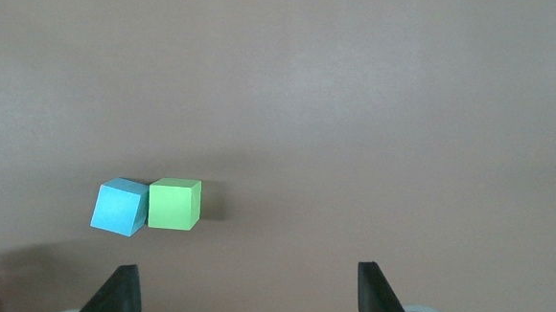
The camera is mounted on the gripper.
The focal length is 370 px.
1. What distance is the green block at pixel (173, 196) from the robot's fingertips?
Distance from the fingertips to the green block at pixel (173, 196): 37.3 cm.
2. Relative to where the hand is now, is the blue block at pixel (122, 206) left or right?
With respect to the fingers, the blue block at pixel (122, 206) is located on the left.
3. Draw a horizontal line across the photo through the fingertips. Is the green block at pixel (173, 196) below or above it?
In the photo, the green block at pixel (173, 196) is above the fingertips.
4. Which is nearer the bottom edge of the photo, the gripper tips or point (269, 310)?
Point (269, 310) is nearer the bottom of the photo than the gripper tips.
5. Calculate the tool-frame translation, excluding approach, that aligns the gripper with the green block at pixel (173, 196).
The sideways and vertical offset from the gripper's axis to the green block at pixel (173, 196) is 12.6 cm to the left and 6.8 cm down.
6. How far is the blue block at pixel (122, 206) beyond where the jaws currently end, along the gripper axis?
The along-axis distance from the fingertips to the blue block at pixel (122, 206) works out to 34.6 cm.
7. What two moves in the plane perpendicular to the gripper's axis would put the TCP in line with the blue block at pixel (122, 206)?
To line the gripper up with the blue block at pixel (122, 206) in its own frame, it should move 19.8 cm to the left and 8.2 cm down.
